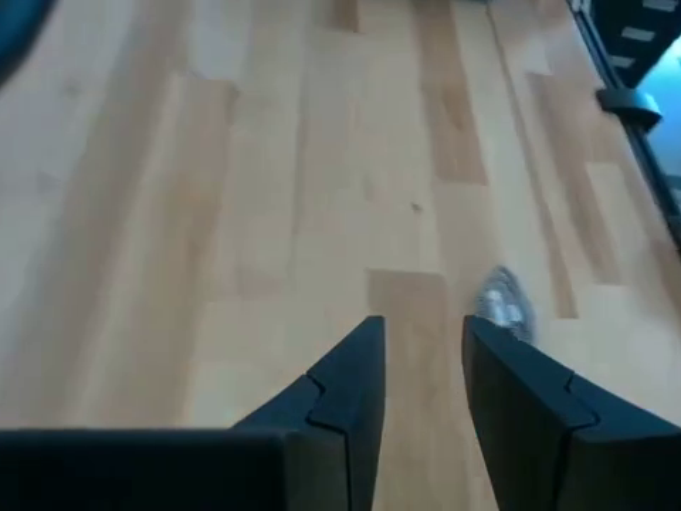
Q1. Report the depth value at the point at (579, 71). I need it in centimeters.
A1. It's 41.0 cm away.

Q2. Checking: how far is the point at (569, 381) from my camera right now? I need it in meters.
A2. It's roughly 0.069 m from the lens.

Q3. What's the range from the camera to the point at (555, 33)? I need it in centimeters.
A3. The point at (555, 33) sits about 44.0 cm away.

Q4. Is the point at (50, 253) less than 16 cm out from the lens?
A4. Nope

